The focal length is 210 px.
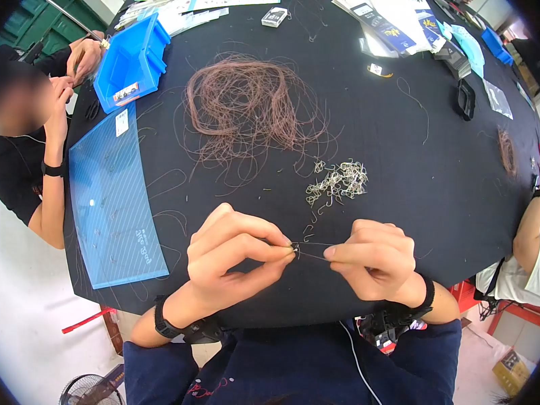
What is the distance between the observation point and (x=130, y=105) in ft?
0.940

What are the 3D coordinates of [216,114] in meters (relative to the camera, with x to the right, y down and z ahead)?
(-0.078, -0.130, 0.278)

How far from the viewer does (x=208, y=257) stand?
13.8 centimetres

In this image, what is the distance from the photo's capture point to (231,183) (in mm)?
272

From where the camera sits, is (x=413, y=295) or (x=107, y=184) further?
(x=107, y=184)

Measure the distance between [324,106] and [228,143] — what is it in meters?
0.147

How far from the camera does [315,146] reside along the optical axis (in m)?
0.268

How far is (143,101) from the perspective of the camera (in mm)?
287

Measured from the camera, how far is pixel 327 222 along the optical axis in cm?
26.5

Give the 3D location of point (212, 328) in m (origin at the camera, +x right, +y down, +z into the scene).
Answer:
(-0.078, 0.175, 0.239)

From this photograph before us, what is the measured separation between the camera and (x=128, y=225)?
27.8 cm

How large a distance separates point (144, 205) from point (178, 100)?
0.583ft

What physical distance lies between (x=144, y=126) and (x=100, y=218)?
184 mm

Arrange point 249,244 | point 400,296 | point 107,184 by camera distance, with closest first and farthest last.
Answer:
point 249,244 → point 400,296 → point 107,184

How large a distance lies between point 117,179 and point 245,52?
12.14 inches

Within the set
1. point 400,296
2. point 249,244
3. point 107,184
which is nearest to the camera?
point 249,244

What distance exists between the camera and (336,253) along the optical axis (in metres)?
0.141

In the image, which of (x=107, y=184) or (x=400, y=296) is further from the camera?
(x=107, y=184)

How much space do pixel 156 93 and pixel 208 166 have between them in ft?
0.605

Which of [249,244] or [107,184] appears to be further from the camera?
[107,184]

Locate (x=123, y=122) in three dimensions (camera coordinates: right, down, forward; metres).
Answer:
(-0.267, -0.148, 0.286)

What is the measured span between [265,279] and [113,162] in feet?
1.078

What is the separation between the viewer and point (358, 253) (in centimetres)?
12.9
